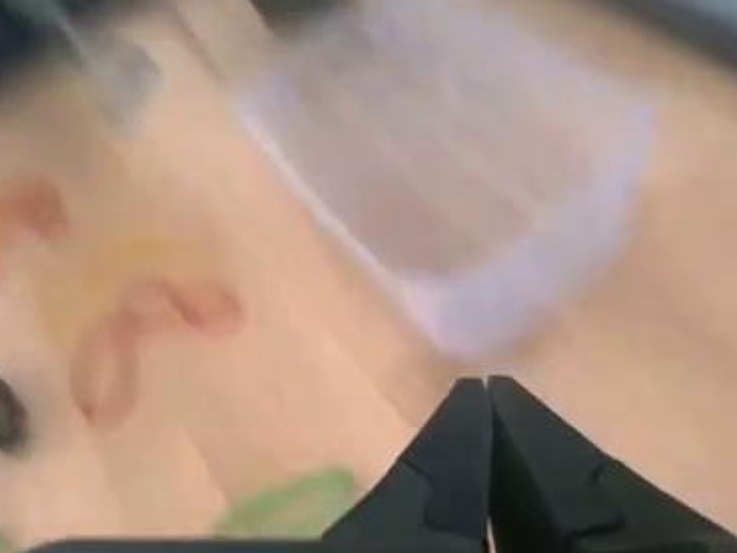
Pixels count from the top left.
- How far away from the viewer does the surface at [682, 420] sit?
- 27.9 cm
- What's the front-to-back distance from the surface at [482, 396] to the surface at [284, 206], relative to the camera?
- 32.9 cm
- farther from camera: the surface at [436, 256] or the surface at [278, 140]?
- The surface at [278, 140]
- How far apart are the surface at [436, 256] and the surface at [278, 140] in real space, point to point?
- 16.1 cm
